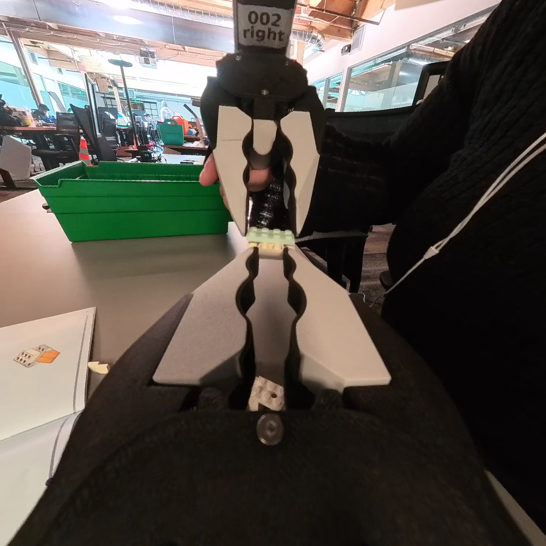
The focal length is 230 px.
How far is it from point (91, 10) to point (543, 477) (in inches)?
276.63

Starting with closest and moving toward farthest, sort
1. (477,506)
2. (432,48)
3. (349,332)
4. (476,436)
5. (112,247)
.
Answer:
1. (477,506)
2. (349,332)
3. (476,436)
4. (112,247)
5. (432,48)

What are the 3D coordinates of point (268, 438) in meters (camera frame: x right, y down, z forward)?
(-0.001, 0.037, 0.051)

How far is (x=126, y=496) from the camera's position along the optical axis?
0.041 m

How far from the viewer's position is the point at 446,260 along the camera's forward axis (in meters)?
0.184

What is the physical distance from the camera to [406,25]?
372.2 cm

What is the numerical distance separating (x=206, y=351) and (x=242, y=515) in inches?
1.56

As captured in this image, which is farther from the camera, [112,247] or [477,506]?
[112,247]

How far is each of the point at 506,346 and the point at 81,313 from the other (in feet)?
1.177

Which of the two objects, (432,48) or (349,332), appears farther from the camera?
(432,48)

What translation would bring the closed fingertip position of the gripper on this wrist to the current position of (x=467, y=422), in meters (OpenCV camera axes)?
(0.131, 0.116, 0.002)

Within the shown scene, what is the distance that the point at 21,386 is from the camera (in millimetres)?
171

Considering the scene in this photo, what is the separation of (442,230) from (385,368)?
0.611 ft

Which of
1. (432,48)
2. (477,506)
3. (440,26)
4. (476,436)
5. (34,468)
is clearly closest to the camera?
(477,506)

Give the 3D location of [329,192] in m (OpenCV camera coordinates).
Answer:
(0.078, -0.111, 0.319)

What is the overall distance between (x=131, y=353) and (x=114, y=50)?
745.7 centimetres

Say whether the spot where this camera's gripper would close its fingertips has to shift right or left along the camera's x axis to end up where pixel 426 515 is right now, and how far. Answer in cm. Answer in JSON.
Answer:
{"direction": "right", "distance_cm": 2.6}

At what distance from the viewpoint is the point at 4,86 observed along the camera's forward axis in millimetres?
4261

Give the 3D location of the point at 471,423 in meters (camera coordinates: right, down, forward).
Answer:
(0.132, 0.100, 0.152)

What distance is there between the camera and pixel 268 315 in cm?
26.6

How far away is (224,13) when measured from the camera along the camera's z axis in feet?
13.431

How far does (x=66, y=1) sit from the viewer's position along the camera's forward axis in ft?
12.939

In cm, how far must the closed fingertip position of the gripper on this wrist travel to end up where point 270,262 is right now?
22.3

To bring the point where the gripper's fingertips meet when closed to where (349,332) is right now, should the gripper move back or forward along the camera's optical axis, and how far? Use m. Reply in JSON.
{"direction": "back", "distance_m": 0.074}

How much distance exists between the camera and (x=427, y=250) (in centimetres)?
21.1

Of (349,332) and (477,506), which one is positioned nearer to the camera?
(477,506)

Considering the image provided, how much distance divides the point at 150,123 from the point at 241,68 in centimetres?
622.7
